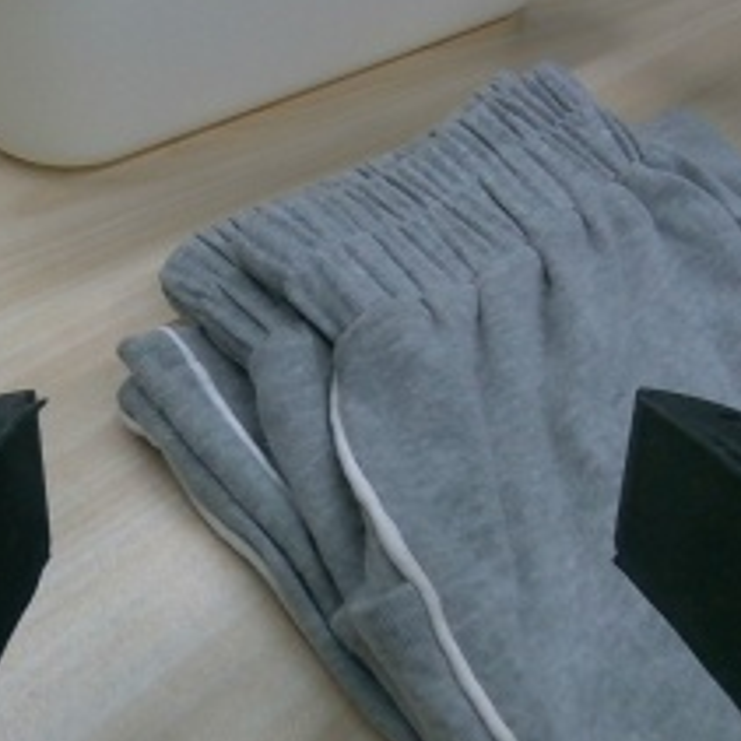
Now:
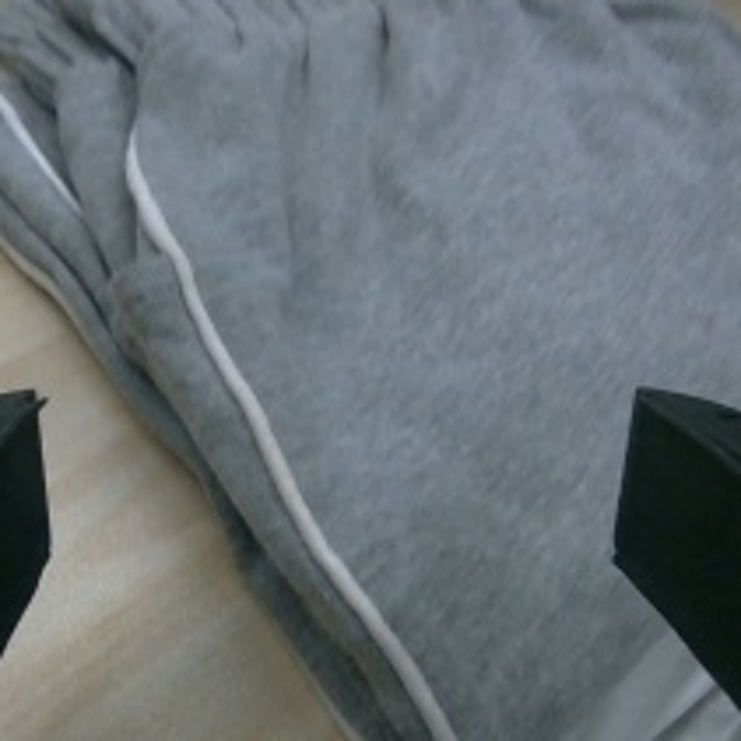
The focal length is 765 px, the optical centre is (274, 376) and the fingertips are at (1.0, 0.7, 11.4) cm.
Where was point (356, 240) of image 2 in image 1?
[549, 514]
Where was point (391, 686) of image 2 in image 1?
out of view
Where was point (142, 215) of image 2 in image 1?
[371, 525]
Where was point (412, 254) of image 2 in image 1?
[603, 526]
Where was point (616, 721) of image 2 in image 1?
out of view
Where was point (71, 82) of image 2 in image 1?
[271, 355]
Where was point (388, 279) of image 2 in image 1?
[583, 554]
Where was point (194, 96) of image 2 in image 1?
[404, 388]
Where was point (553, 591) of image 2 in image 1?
out of view
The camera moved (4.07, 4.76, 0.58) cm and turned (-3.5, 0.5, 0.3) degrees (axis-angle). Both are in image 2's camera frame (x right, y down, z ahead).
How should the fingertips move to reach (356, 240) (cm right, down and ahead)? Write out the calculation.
Match in image 1: (549, 514)
Lens distortion: small
With the camera's turn undone = (549, 514) rotated by (3.5, -0.5, -0.3) degrees = (540, 464)
Parallax in y = 464 − 240 = 224 px
Pixels from centre = 464 − 376 = 88 px
Depth = (focal length × move down − pixels from centre × move ahead) ÷ parallax = (765 × 4.76 − 88 × 0.58) ÷ 224 = (3641.4 − 51.04) ÷ 224 = 3590.36 ÷ 224 = 16.0 cm
Right of the camera = (x − centre x) × depth ÷ focal length = (356 − 274) × 16.0 ÷ 765 = 1.7 cm
Down from the camera = (y − centre y) × depth ÷ focal length = (240 − 376) × 16.0 ÷ 765 = -2.8 cm
From the fingertips = (right, down, depth) − fingertips = (1.7, -2.8, 16.0) − (1.0, 0.7, 11.4) = (0.7, -3.5, 4.6) cm
Between the fingers? no
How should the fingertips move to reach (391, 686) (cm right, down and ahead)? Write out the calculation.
Match in image 1: out of view, so can't triangulate
Estimated depth ≈ 12.1 cm
Right of the camera = (x − centre x) × depth ÷ focal length = (391 − 274) × 12.1 ÷ 765 = 1.9 cm
Down from the camera = (y − centre y) × depth ÷ focal length = (686 − 376) × 12.1 ÷ 765 = 4.9 cm
From the fingertips = (right, down, depth) − fingertips = (1.9, 4.9, 12.1) − (1.0, 0.7, 11.4) = (0.9, 4.2, 0.7) cm
Between the fingers? no
